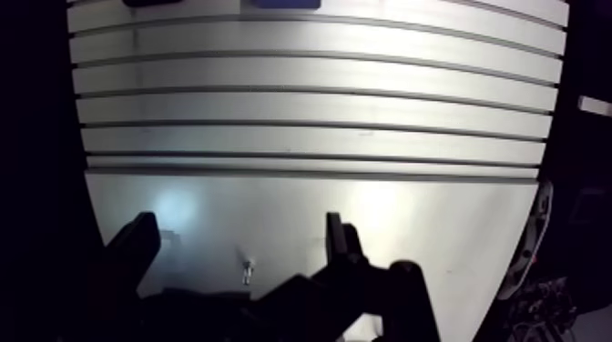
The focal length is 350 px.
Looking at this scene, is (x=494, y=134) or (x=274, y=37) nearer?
(x=274, y=37)

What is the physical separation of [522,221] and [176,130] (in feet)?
2.041

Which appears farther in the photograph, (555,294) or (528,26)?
(555,294)

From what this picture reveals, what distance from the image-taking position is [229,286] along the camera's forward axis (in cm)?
61.2

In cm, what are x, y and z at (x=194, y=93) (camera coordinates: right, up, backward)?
(-15.3, 12.4, -46.9)

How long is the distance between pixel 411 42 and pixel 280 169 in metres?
0.267

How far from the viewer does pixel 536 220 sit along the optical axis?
55.4cm

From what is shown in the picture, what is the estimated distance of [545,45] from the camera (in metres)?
0.426

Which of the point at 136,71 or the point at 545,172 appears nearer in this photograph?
the point at 136,71

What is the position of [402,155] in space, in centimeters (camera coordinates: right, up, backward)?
(15.1, 3.7, -51.3)

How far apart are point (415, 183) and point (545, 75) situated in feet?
0.954

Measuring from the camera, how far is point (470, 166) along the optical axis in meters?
0.522

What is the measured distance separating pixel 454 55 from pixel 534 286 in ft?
6.694

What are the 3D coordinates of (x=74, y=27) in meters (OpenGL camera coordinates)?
(-0.349, 0.234, -0.413)

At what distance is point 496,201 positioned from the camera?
53.9 cm

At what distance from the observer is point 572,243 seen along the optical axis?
1.796 m

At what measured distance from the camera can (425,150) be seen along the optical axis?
0.509m

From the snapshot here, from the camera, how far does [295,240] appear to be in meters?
0.569

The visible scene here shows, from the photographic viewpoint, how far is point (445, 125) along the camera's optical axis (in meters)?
0.491

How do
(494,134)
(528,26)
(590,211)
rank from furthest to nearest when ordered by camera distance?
(590,211) > (494,134) > (528,26)

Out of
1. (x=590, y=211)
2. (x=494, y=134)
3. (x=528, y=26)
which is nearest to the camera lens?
(x=528, y=26)

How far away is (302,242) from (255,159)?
0.160m
